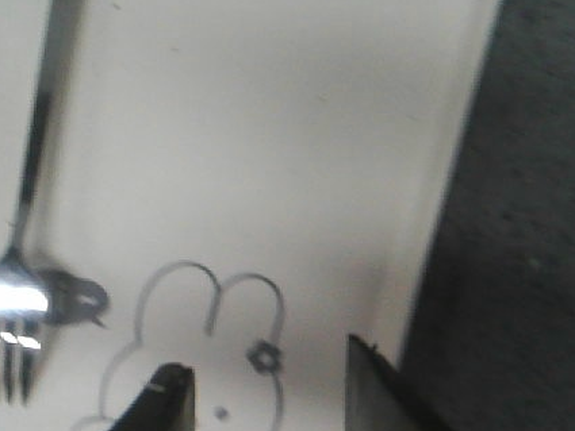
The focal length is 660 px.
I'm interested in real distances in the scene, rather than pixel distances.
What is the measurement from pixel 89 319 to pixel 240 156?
0.242ft

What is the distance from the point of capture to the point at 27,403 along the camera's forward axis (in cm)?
21.5

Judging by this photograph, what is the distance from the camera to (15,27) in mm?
219

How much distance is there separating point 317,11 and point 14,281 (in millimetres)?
133

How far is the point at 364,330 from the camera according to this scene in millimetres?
225

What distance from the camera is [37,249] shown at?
21.7cm

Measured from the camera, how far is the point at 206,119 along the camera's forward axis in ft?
0.734

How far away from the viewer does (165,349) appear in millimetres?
220

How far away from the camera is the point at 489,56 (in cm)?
23.5

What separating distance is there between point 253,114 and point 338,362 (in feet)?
0.291

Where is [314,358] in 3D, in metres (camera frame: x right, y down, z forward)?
(0.009, 0.048, 0.224)

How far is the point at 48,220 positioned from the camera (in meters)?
0.217

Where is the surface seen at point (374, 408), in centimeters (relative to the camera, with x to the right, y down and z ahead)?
(1.2, 2.7, 9.4)

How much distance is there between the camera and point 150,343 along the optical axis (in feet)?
0.720

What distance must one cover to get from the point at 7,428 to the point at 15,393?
0.038 ft

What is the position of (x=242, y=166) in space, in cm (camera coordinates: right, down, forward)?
(-1.5, -1.6, 22.4)

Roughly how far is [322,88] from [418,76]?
33mm

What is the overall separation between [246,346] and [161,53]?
0.336 feet
